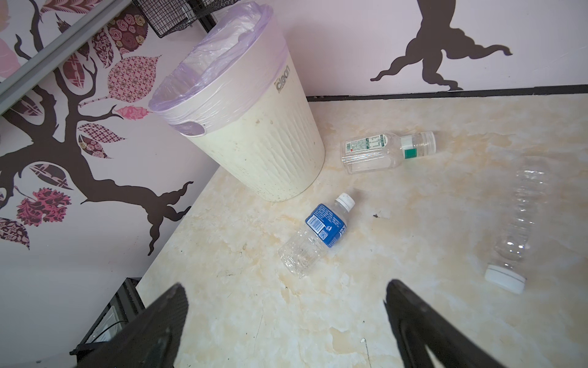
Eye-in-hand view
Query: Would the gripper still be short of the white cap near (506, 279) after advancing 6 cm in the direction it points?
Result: Yep.
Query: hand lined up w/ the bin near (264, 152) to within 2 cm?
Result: Nope.
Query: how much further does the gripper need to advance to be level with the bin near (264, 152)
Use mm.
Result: 285 mm.
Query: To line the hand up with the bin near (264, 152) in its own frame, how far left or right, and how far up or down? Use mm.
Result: Left by 34 mm; down by 46 mm.
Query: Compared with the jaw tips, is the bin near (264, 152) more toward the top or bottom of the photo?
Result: Top.
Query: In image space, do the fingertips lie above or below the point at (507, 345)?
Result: Above.
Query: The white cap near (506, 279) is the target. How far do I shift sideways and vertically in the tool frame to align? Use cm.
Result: Right by 27.7 cm; down by 13.6 cm.
